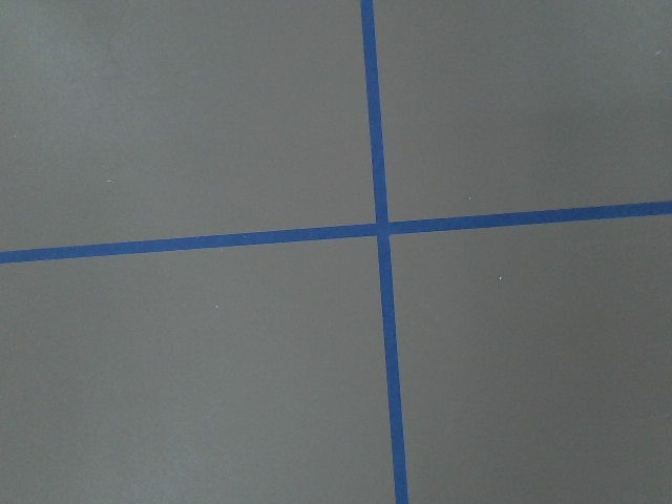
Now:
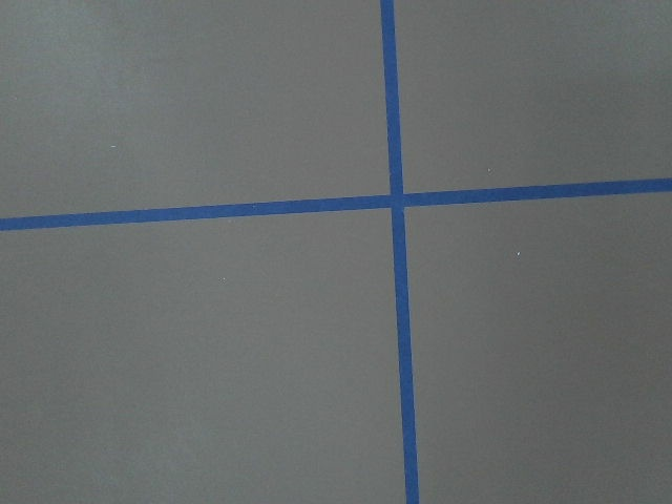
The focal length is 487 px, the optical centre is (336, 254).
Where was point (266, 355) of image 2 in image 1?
[257, 382]
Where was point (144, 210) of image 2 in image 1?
[138, 241]
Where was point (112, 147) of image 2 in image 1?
[108, 181]
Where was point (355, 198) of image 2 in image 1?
[342, 227]
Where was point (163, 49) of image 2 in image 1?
[155, 87]
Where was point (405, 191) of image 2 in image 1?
[390, 220]
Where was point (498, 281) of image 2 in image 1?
[483, 307]
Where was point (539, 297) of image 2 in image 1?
[524, 322]
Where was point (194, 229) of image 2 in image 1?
[187, 259]
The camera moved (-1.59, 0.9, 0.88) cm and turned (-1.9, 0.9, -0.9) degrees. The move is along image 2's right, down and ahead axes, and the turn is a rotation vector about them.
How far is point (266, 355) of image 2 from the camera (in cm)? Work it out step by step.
Match in image 1: (257, 382)
Lens distortion: small
Without the rotation = (257, 382) rotated by (1.9, -0.9, 0.9) degrees = (248, 364)
Shift in x = 248 - 266 = -18 px
Pixels from centre = 248 - 336 = -88 px
Depth = (focal length * move right - pixels from centre * move ahead) / shift = (487 * (-1.59) - (-88) * 0.88) / (-18) = (-774.33 - (-77.44)) / (-18) = -696.89 / (-18) = 38.7 cm
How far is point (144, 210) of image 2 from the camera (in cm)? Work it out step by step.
Match in image 1: (138, 241)
Lens distortion: small
Without the rotation = (138, 241) rotated by (1.9, -0.9, 0.9) degrees = (129, 221)
Shift in x = 129 - 144 = -15 px
Pixels from centre = 129 - 336 = -207 px
Depth = (focal length * move right - pixels from centre * move ahead) / shift = (487 * (-1.59) - (-207) * 0.88) / (-15) = (-774.33 - (-182.16)) / (-15) = -592.17 / (-15) = 39.5 cm
